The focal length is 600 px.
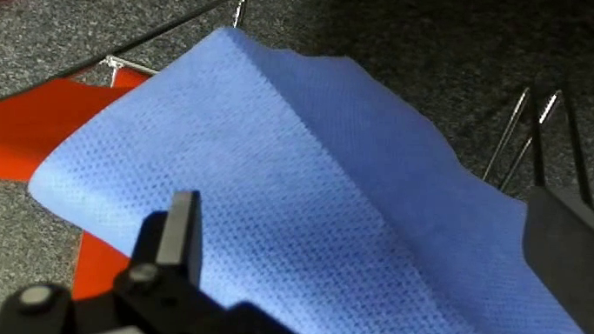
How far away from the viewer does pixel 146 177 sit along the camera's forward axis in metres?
0.26

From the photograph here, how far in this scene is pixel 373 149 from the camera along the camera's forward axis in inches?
12.66

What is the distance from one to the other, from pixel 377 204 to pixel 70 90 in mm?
360

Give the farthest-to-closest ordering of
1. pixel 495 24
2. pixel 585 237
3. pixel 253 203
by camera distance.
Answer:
pixel 495 24 > pixel 253 203 > pixel 585 237

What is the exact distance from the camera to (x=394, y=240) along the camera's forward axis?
260 millimetres

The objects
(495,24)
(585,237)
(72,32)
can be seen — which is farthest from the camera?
(72,32)

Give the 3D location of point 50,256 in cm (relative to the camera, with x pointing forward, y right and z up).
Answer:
(135.6, -57.5, -20.8)

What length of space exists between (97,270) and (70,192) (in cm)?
46.6

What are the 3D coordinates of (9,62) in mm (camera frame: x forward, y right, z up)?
(1184, -600, 218)

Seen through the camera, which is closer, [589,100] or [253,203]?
[253,203]

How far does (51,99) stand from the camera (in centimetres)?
48.6

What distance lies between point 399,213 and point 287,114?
6.9cm

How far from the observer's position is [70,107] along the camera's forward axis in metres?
0.45

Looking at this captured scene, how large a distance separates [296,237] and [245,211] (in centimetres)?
2.4

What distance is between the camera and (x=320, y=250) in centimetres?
25.7

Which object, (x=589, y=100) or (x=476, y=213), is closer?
(x=476, y=213)

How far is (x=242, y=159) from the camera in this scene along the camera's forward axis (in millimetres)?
265

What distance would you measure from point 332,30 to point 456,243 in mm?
725

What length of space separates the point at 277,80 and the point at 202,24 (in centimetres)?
78.8

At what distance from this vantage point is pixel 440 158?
1.249 ft

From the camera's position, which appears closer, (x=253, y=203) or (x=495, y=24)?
(x=253, y=203)

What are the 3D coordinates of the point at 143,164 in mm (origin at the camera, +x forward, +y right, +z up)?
(265, -69, 1)

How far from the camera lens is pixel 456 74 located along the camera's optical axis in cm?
94.7
